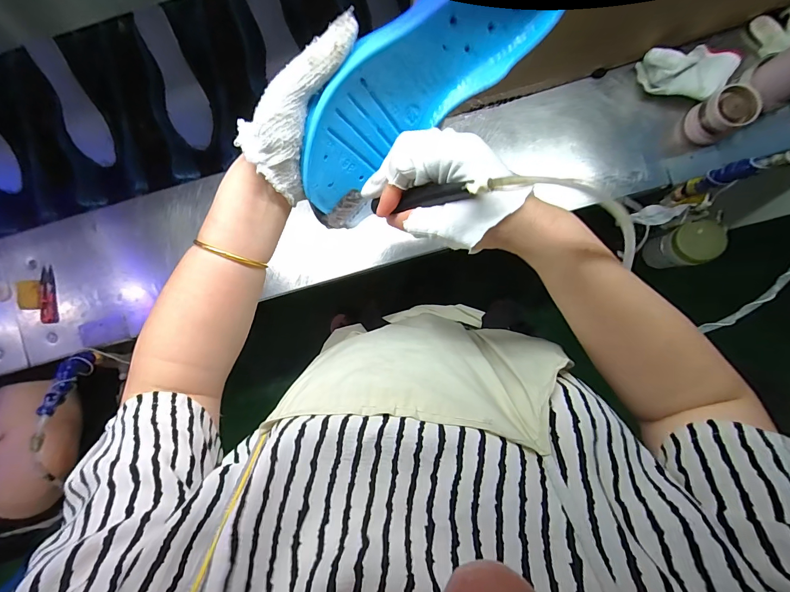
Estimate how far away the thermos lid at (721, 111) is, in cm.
57.7
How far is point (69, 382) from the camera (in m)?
0.566
